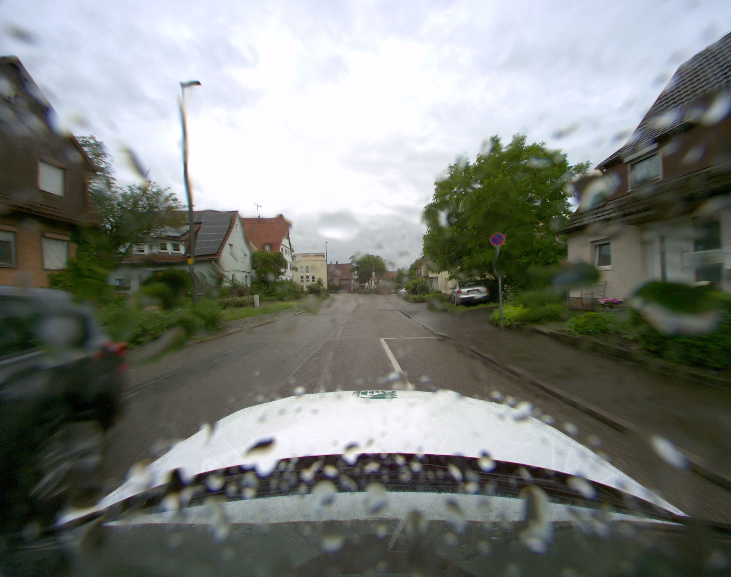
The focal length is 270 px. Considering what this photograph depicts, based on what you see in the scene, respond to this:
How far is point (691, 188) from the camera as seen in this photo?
256 inches

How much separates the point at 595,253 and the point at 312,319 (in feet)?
40.7

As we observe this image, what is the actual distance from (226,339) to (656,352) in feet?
33.7

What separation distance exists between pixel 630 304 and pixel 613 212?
555cm

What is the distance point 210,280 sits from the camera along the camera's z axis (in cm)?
2156

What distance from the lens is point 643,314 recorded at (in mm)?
4504

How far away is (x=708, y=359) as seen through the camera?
3.84 meters

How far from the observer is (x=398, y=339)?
8215mm

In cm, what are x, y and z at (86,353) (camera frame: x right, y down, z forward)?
(-228, 52, 219)

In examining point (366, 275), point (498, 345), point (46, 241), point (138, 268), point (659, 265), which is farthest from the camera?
point (366, 275)

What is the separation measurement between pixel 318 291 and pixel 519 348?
93.5 ft

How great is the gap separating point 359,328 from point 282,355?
4602 mm

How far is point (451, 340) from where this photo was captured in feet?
25.9

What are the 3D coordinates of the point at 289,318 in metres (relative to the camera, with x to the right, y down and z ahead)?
(-4.43, 1.72, 14.99)

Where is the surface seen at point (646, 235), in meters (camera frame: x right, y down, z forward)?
(7.93, -1.45, 7.86)

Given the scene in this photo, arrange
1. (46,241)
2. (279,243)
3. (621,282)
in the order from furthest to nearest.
1. (279,243)
2. (46,241)
3. (621,282)

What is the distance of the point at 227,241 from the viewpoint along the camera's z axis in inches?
917

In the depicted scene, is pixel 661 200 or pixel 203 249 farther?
pixel 203 249

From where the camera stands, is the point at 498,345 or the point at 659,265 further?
the point at 659,265

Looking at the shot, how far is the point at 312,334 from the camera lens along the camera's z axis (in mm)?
9441

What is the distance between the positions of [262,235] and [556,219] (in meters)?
37.7

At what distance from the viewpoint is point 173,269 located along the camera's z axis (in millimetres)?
20497

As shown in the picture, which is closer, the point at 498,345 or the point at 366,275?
the point at 498,345
